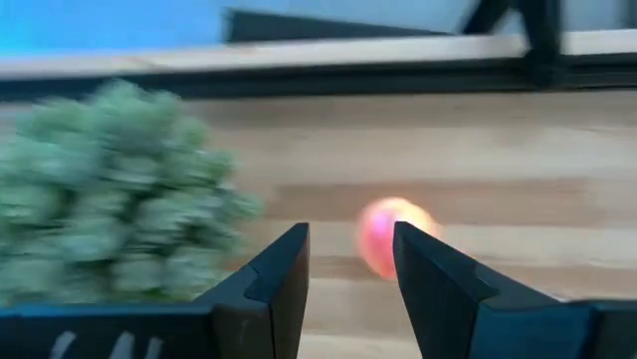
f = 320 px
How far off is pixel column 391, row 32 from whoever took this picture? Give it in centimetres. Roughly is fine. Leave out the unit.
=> 25
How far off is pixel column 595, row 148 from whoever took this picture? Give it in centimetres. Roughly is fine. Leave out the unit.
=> 23
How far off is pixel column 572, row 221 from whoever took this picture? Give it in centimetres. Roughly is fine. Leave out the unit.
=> 23
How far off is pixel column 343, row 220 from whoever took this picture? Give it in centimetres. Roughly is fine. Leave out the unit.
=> 25
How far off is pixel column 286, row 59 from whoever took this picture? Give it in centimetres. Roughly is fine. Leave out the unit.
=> 25
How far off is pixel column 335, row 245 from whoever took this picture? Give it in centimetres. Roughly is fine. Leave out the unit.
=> 25
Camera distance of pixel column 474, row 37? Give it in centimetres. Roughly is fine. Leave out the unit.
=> 24
